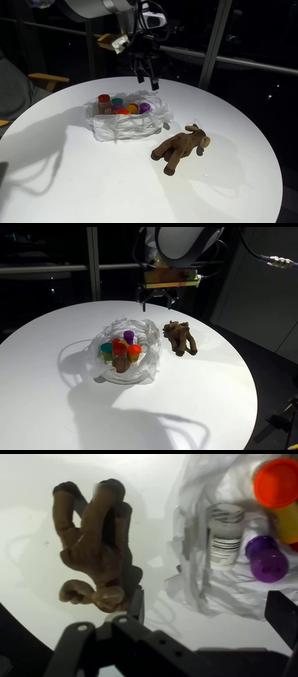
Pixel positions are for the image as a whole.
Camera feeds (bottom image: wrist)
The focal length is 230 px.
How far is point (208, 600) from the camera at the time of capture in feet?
0.954

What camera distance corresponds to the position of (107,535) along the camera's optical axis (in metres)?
0.328

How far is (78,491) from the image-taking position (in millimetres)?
336

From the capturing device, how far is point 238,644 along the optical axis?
1.459ft

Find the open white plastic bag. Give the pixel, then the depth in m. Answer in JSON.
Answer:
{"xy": [230, 597], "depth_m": 0.298}

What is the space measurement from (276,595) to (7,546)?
43.0 centimetres

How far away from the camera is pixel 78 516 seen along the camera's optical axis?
359mm

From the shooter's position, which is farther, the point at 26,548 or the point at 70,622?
the point at 70,622

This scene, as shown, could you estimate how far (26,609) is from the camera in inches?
19.54

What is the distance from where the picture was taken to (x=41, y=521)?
375mm

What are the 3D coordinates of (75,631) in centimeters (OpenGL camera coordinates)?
(-3.3, -3.0, -10.6)

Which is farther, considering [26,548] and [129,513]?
[26,548]

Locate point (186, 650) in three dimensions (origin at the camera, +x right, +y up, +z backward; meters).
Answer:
(0.014, -0.033, -0.087)

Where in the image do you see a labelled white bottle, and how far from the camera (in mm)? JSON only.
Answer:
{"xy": [225, 545], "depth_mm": 284}

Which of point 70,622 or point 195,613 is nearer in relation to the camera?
point 195,613

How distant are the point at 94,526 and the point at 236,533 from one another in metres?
0.178

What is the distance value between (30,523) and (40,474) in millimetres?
85

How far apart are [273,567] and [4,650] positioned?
84.68 inches

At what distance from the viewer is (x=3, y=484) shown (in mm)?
354
